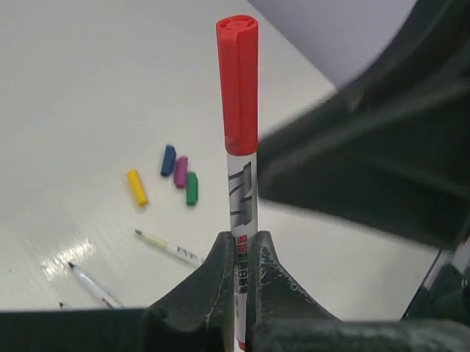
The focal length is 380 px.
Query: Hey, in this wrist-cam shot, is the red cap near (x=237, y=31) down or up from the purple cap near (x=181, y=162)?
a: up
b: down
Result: a
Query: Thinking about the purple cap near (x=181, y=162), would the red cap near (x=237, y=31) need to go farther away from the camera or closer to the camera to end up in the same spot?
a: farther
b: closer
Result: a
